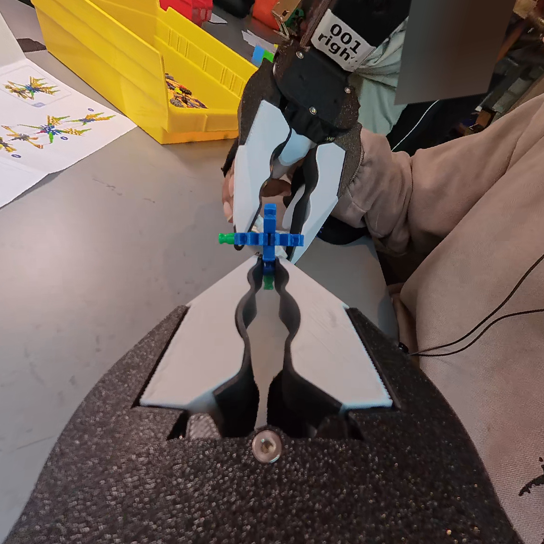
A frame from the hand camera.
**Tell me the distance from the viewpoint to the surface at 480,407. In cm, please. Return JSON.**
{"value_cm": 18.8}

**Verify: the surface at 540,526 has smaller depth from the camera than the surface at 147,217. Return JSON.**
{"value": true}

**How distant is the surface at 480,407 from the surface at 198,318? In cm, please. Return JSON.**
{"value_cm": 22.6}

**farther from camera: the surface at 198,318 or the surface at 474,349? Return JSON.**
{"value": "surface at 474,349"}

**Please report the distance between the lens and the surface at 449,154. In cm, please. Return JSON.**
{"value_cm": 34.6}

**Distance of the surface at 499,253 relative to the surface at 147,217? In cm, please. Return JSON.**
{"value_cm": 33.4}

